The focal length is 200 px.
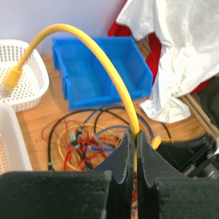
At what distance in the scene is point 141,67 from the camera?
2.457 ft

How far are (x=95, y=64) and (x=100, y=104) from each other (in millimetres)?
169

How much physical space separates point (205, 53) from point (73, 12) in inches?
20.16

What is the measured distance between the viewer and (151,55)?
32.89 inches

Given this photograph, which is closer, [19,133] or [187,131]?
[19,133]

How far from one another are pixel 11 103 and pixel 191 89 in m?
0.63

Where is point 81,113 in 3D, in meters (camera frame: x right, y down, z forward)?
(-0.092, 0.013, 0.683)

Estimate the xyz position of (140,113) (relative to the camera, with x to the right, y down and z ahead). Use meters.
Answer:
(0.117, 0.017, 0.737)

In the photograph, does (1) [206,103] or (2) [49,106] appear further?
(1) [206,103]

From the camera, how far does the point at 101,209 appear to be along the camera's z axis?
0.100 feet

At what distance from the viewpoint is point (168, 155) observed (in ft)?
1.28

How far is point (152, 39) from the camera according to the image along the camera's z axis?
32.20 inches

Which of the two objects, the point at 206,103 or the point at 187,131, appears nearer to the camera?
the point at 187,131

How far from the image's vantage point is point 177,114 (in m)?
0.76

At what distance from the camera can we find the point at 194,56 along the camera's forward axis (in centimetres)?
76.2

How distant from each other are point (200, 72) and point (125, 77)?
303mm

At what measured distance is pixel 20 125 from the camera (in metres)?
0.62

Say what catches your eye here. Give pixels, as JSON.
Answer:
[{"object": "yellow plug", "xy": [11, 82]}, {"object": "thick yellow cable", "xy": [90, 45]}]
